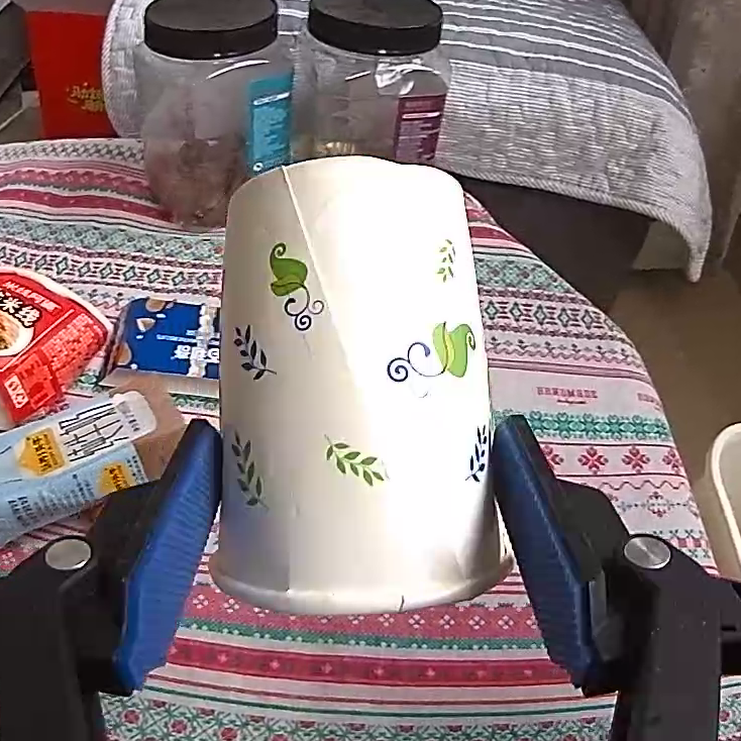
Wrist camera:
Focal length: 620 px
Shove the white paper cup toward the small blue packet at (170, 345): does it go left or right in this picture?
left
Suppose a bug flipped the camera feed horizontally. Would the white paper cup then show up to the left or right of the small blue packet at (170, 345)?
left
